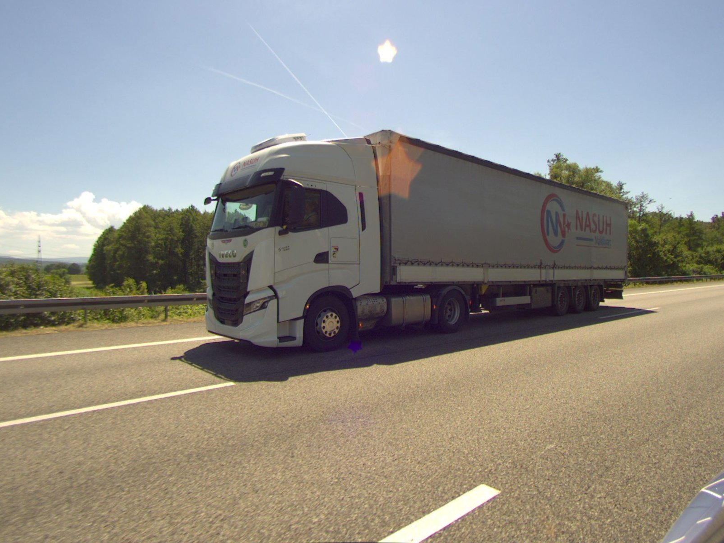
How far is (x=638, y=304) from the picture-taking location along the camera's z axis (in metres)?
17.8

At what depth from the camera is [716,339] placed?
939 cm

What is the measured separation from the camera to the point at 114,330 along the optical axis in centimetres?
1022

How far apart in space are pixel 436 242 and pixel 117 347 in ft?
21.8

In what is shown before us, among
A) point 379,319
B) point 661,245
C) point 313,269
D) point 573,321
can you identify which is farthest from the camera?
point 661,245

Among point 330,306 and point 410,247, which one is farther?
point 410,247

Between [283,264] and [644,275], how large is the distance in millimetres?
38484

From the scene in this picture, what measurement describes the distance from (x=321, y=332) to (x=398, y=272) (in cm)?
223

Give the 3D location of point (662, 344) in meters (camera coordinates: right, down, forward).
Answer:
(5.82, 1.35, 8.82)

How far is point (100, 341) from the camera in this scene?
881 cm

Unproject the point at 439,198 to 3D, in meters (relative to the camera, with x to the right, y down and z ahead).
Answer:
(1.72, -1.56, 10.01)

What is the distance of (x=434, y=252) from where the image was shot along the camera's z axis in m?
9.90

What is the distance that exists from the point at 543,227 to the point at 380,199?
260 inches

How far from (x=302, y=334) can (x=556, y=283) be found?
9554 millimetres

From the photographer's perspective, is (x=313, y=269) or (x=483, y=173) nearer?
(x=313, y=269)

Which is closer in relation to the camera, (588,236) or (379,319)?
(379,319)

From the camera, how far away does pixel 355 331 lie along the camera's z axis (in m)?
8.52

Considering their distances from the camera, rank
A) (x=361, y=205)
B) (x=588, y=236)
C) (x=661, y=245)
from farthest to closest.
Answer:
(x=661, y=245) → (x=588, y=236) → (x=361, y=205)

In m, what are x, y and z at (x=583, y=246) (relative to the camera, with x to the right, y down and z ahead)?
(7.41, -0.79, 15.10)

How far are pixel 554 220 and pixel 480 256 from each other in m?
4.13

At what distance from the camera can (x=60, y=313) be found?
12.9 metres

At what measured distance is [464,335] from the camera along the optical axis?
32.3 feet

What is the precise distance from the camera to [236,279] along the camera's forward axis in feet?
29.2
